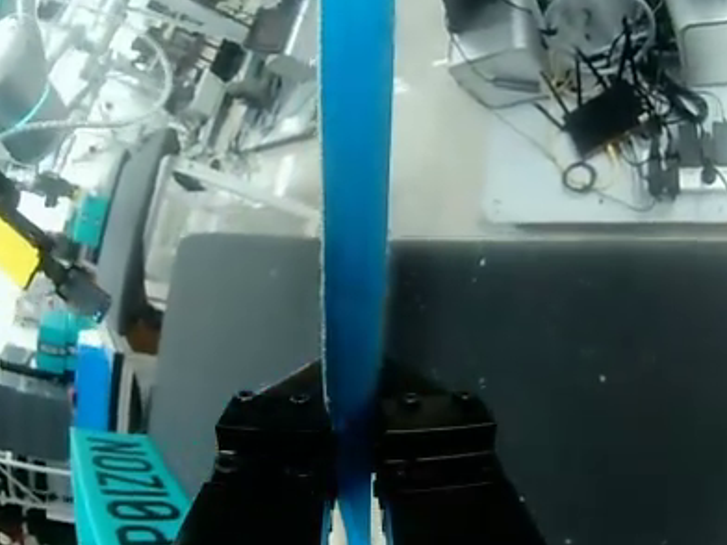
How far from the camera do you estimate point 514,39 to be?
27.67 inches

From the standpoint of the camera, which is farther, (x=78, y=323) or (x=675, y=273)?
(x=78, y=323)

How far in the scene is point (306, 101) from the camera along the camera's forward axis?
174.6 cm

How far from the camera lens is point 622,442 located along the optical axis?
5.80 inches

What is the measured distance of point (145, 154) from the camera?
1.307m

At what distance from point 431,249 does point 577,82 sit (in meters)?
0.771

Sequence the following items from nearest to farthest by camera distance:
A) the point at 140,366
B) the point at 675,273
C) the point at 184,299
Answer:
1. the point at 675,273
2. the point at 184,299
3. the point at 140,366

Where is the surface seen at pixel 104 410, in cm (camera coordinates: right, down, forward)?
(-95.3, 55.7, 117.5)

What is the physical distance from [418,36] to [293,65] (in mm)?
629

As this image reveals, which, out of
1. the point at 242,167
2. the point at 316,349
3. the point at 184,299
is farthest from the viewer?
the point at 242,167

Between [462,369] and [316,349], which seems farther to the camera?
[316,349]

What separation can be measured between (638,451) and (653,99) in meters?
0.853

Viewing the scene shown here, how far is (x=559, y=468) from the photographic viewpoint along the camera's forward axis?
167 mm

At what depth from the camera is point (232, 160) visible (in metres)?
2.405

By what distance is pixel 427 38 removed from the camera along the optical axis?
52.78 inches

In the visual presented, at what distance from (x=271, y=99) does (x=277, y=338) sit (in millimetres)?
2006

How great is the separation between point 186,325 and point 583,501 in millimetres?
554

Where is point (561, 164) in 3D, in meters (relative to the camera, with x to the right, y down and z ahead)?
(0.475, -0.245, 0.825)

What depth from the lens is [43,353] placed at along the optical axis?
1.366 meters

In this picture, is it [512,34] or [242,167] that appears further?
[242,167]

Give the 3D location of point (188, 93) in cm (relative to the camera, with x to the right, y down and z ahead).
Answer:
(-148.6, -147.1, 281.3)

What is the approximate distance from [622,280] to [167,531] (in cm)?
51.9

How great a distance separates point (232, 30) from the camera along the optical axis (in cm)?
165.8
